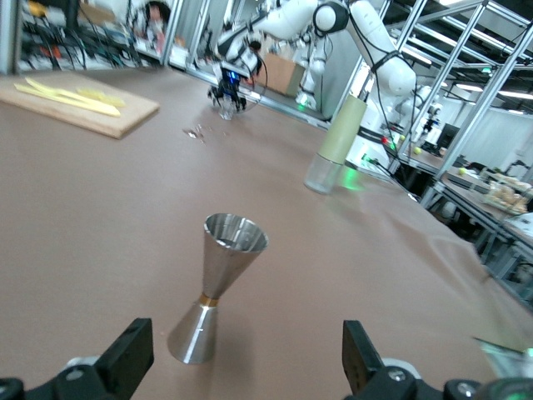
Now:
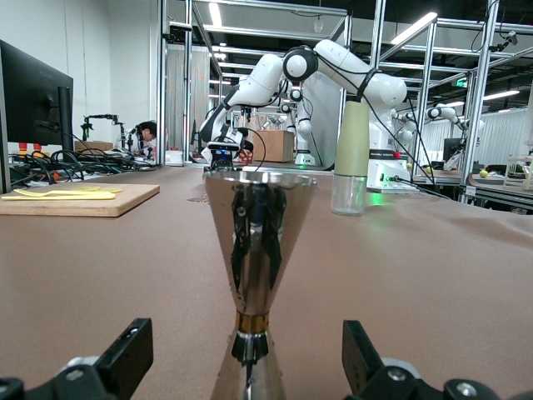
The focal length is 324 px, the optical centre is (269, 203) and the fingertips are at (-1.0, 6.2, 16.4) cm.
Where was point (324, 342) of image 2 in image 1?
[253, 307]
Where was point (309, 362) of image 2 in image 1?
[238, 318]
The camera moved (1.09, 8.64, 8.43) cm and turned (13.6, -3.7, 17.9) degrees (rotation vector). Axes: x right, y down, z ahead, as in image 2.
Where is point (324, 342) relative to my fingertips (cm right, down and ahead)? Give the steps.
Same point in image 1: (253, 307)
Lens distortion: small
With the camera's turn undone = (253, 307) rotated by (-13.6, 3.7, -17.9) degrees = (323, 396)
Shift in y = 396 - 342 = 54 px
Pixels from centre = 396 - 203 = 193 px
Depth = (focal length * move down - pixels from centre * move ahead) / shift = (324 * 8.64 - 193 * 8.43) / 54 = (2799.36 - 1626.99) / 54 = 1172.37 / 54 = 21.7 cm
Right of the camera = (x - centre x) * depth / focal length = (324 - 269) * 21.7 / 324 = 3.7 cm
Down from the camera = (y - centre y) * depth / focal length = (342 - 203) * 21.7 / 324 = 9.3 cm
Offset = (right, down, depth) - fingertips = (3.7, 9.3, 21.7) - (-1.0, 6.2, 16.4) = (4.7, 3.1, 5.3) cm
Between the fingers? no
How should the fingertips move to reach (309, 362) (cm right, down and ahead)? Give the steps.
Same point in image 1: (238, 318)
Lens distortion: small
With the camera's turn undone = (238, 318) rotated by (-13.6, 3.7, -17.9) degrees = (311, 414)
Shift in y = 414 - 362 = 52 px
Pixels from centre = 414 - 203 = 211 px
Depth = (focal length * move down - pixels from centre * move ahead) / shift = (324 * 8.64 - 211 * 8.43) / 52 = (2799.36 - 1778.73) / 52 = 1020.63 / 52 = 19.6 cm
Right of the camera = (x - centre x) * depth / focal length = (309 - 269) * 19.6 / 324 = 2.4 cm
Down from the camera = (y - centre y) * depth / focal length = (362 - 203) * 19.6 / 324 = 9.6 cm
Offset = (right, down, depth) - fingertips = (2.4, 9.6, 19.6) - (-1.0, 6.2, 16.4) = (3.4, 3.4, 3.2) cm
Between the fingers? no
